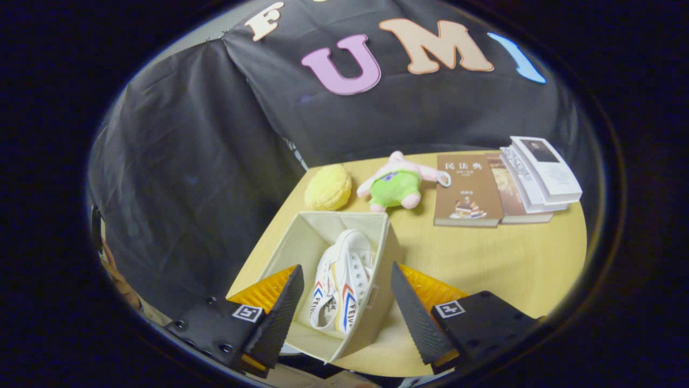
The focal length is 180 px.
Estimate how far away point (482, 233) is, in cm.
31.3
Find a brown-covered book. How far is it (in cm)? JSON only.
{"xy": [467, 191], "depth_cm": 37.3}
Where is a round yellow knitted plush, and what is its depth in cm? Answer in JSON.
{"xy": [328, 187], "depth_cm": 53.2}
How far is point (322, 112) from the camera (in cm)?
72.5
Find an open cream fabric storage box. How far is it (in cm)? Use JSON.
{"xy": [309, 240], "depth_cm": 37.3}
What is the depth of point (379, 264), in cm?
21.4
